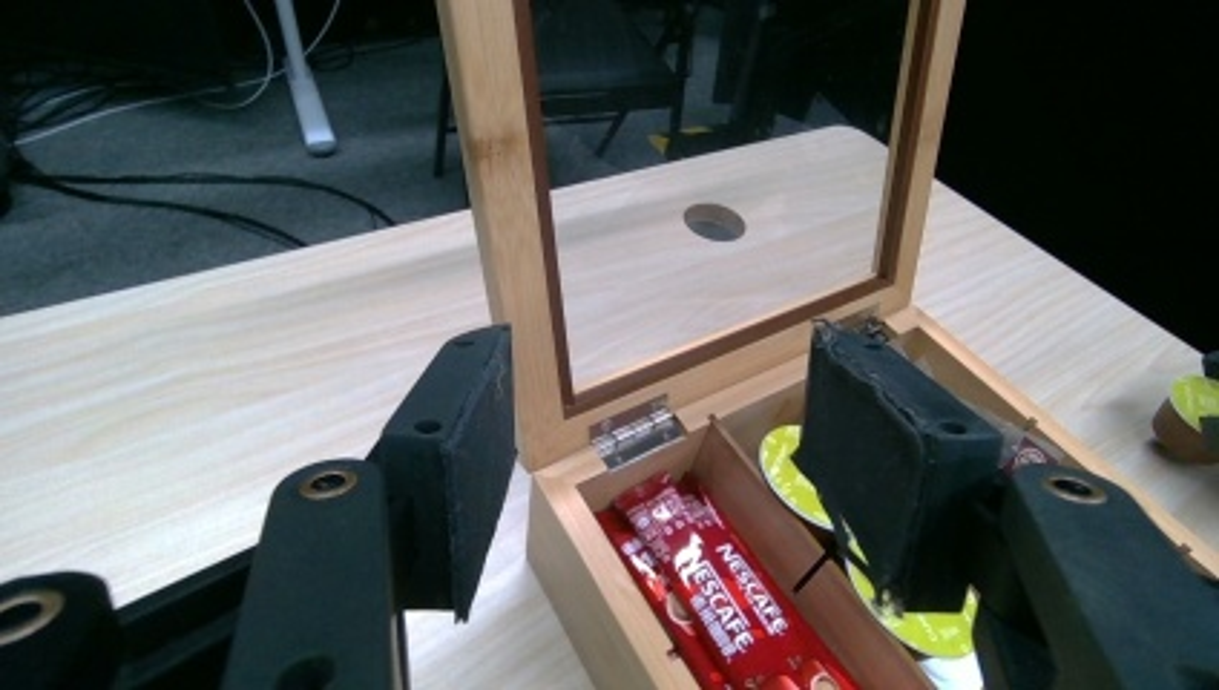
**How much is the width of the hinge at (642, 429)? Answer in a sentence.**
For the hinge at (642, 429), the width is 18 mm.

